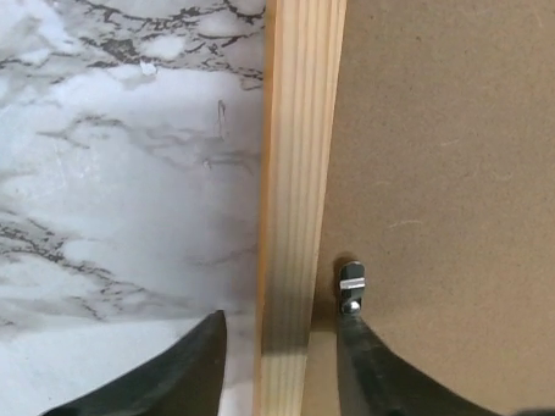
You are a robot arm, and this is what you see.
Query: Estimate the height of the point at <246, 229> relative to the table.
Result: 0.0 cm.
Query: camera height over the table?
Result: 12.5 cm.
